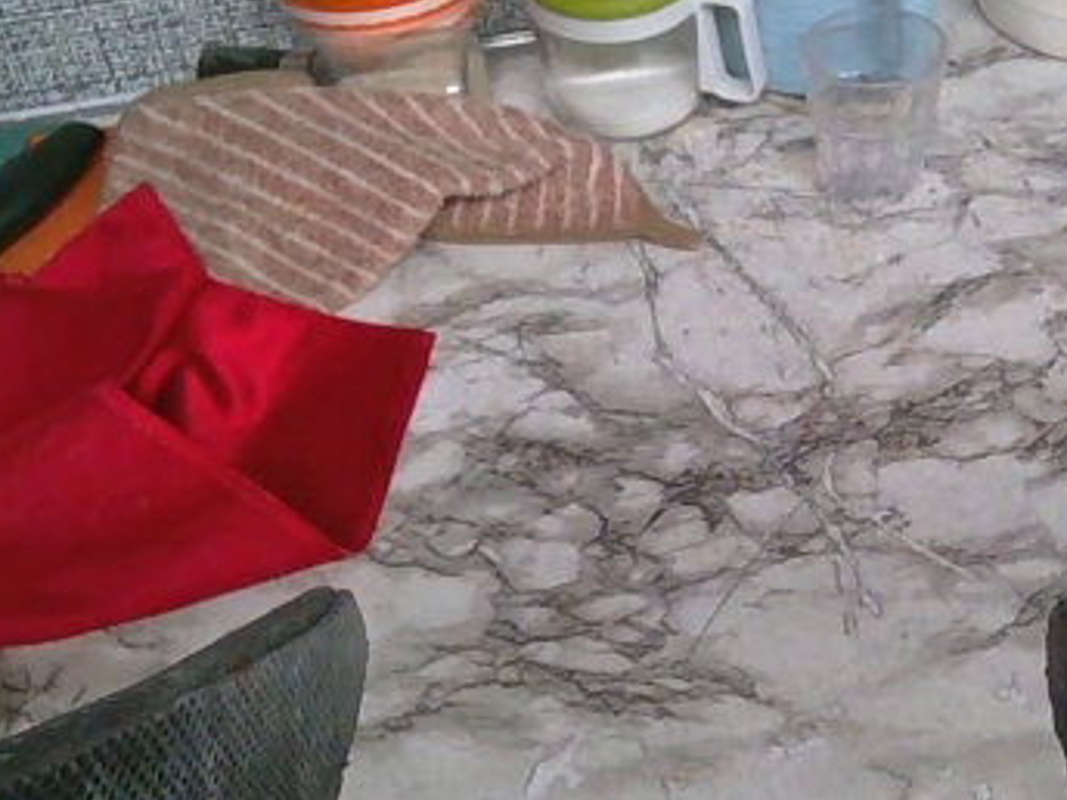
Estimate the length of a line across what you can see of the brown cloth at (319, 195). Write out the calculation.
Real size ≈ 27.2 cm
Edges: (110, 173), (696, 235)
Apparent size = √((696 - 110)² + (235 - 173)²) = 589 px
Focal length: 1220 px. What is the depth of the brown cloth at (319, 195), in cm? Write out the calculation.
Depth = focal length × real size / apparent size = 1220 × 27.2 / 589 = 56.3 cm
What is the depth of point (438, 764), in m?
0.408
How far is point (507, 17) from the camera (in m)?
0.685
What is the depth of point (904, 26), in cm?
54.8
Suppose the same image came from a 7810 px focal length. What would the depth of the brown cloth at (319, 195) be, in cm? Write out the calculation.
Depth = focal length × real size / apparent size = 7810 × 27.2 / 589 = 360.7 cm
